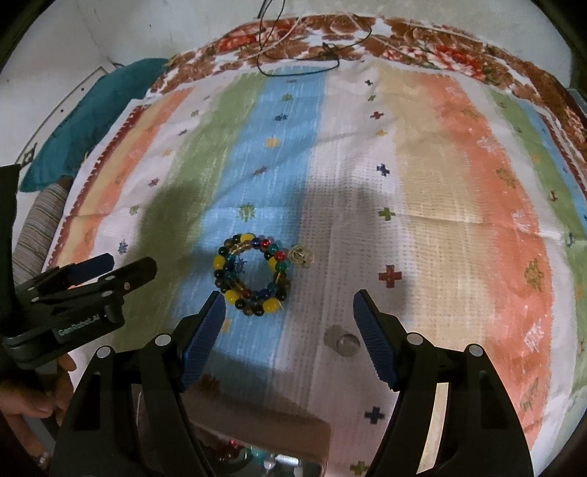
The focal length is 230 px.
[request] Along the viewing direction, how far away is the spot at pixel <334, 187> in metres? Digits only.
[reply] 0.224
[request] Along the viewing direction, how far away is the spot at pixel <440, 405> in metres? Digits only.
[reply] 0.115
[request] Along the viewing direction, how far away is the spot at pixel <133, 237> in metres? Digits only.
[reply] 0.253
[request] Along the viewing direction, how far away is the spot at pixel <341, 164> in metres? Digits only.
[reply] 0.234
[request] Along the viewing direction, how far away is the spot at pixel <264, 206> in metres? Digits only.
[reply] 0.232
